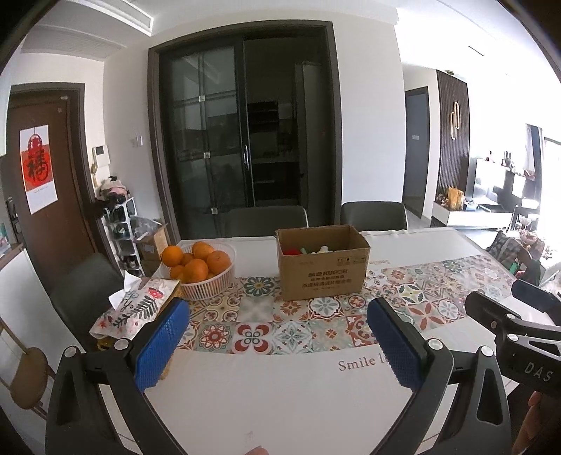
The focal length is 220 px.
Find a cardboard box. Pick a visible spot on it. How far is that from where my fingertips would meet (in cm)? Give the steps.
Where the fingertips would meet: pixel (277, 294), depth ~ 13.1 cm
Cardboard box: pixel (337, 272), depth ~ 54.5 cm
Ahead = object depth - fingertip depth = 54.5 - 13.1 = 41.4 cm
Right of the fingertips ~ 15.7 cm
Down from the fingertips ~ 5.6 cm
Distance = sqrt(ahead**2 + right**2 + down**2) = sqrt(41.4**2 + 15.7**2 + 5.6**2) = 44.6 cm
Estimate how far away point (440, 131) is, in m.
2.038
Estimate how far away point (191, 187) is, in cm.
181.0
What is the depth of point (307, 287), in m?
0.564
